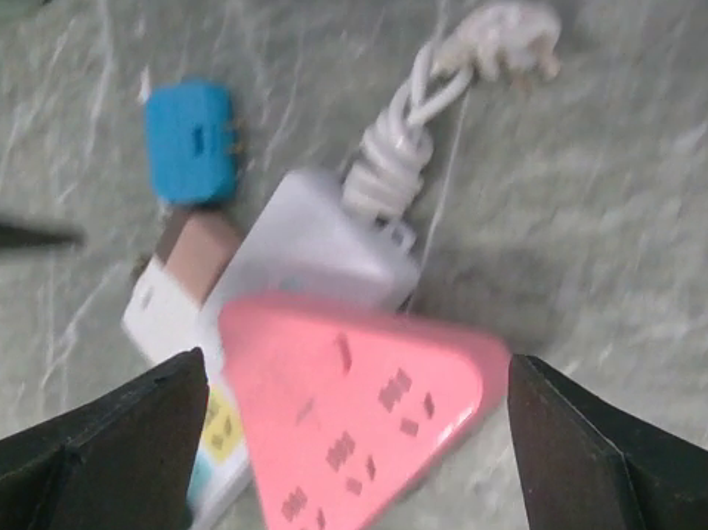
<question>A horizontal line sweeps up the photo from the bottom edge. Which of the blue folding extension socket at 189,126 or the pink power strip at 364,386 does it touch first?
1. the blue folding extension socket 2. the pink power strip</question>
<answer>2.</answer>
<question>Moving a pointer rightward across the image, is the blue folding extension socket at 189,126 reached after the pink power strip at 364,386?
1. yes 2. no</question>
<answer>2.</answer>
<question>For an arm entering from the right edge of the camera's view, which of the pink power strip at 364,386 or the blue folding extension socket at 189,126 is first in line?
1. the blue folding extension socket 2. the pink power strip</question>
<answer>2.</answer>
